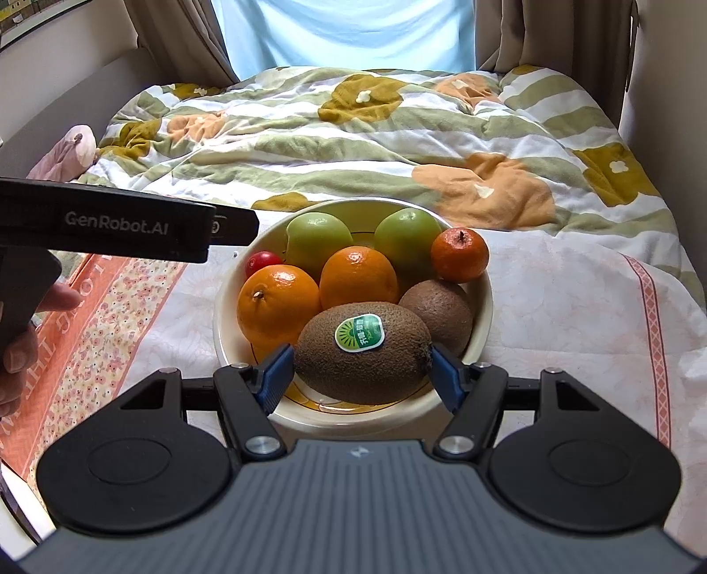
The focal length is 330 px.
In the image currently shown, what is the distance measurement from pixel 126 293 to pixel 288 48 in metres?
1.42

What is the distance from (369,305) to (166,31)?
1719 millimetres

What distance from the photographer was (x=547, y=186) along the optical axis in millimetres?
545

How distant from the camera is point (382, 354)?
0.12m

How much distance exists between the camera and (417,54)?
3.771 ft

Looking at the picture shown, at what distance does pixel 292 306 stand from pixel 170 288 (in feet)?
0.59

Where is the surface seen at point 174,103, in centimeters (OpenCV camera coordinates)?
(-76.6, -71.0, 108.6)

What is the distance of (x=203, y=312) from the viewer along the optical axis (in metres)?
0.28

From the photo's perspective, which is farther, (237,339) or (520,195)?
(520,195)

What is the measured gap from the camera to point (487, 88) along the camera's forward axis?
88.9 centimetres

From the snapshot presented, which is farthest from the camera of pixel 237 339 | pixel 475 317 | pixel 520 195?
pixel 520 195

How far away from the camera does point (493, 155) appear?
2.086 ft

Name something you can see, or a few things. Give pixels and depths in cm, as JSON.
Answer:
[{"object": "round cream ceramic bowl", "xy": [485, 305], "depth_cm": 20.3}, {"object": "green sticker", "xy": [362, 349], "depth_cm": 12.0}, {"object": "striped flower-patterned quilt", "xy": [354, 145], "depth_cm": 72.7}]

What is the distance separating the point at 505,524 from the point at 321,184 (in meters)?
0.67

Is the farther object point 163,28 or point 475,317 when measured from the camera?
point 163,28

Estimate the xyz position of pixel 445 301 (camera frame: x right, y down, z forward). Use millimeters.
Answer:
(54, 17, 196)

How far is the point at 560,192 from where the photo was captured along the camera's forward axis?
0.54 m

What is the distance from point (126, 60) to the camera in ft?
3.33
